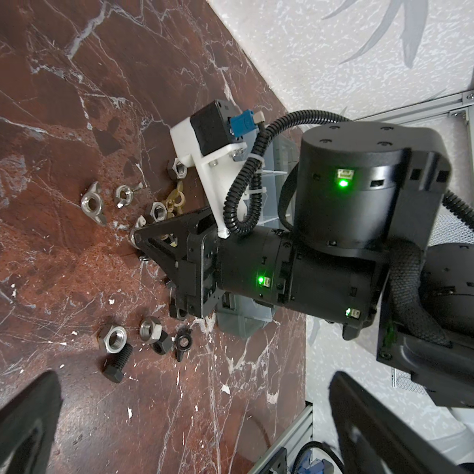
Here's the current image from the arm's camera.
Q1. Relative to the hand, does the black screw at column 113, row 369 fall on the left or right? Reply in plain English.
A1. Confirmed: left.

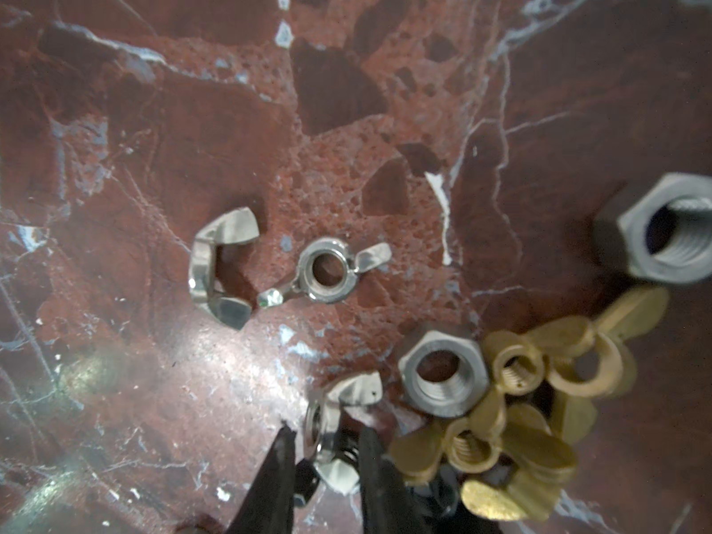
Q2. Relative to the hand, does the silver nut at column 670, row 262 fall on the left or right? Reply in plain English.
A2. Confirmed: right.

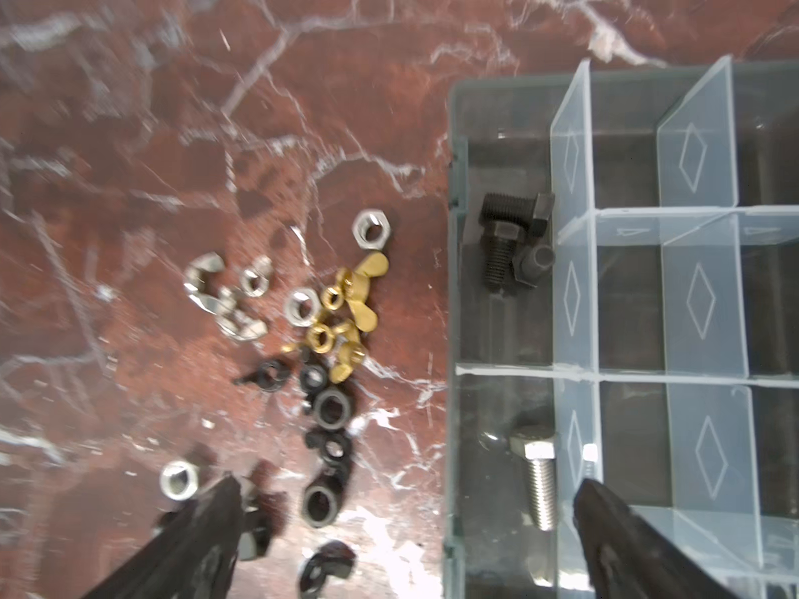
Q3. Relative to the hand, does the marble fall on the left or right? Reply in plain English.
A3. Confirmed: left.

